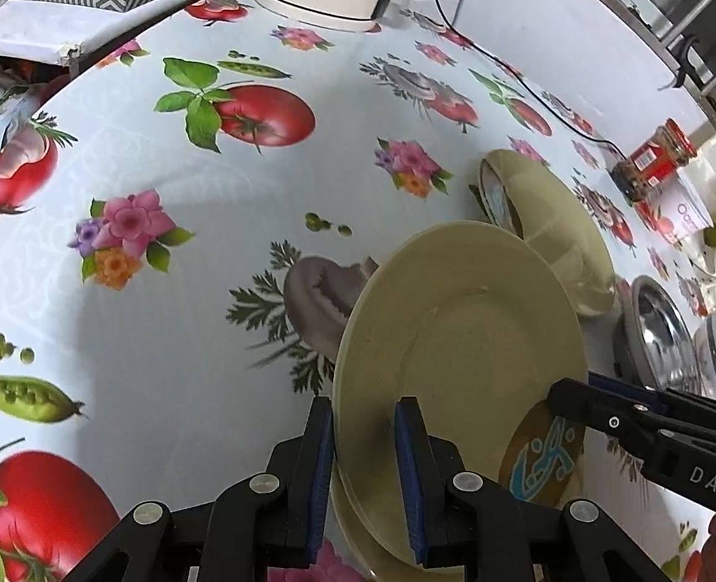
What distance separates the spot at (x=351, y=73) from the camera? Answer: About 29.0 centimeters.
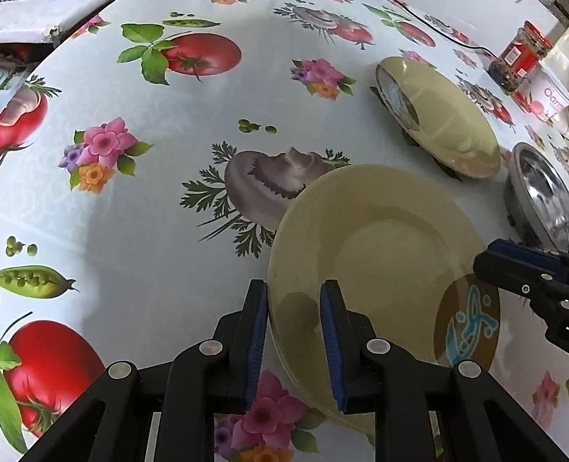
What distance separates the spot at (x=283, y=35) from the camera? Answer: About 25.0 centimeters.
